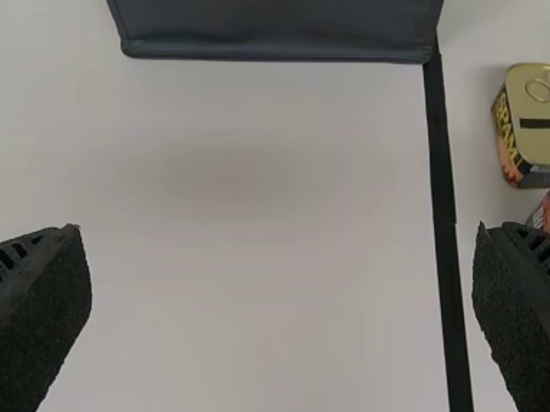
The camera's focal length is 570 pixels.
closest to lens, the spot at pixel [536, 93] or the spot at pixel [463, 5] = the spot at pixel [536, 93]
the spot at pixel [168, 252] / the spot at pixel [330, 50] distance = 24 centimeters
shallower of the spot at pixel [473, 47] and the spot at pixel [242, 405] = the spot at pixel [242, 405]
